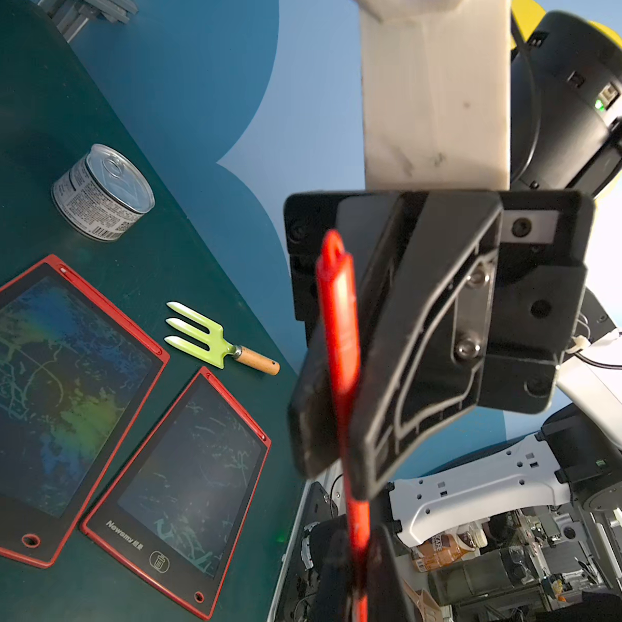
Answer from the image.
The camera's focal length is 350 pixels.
As the crow flies, the tin can at 101,195 to the writing tablet at 1,411 is 0.210 m.
In reality, the tin can at 101,195 is 0.088 m wide.
The depth at the writing tablet at 1,411 is 0.251 m.
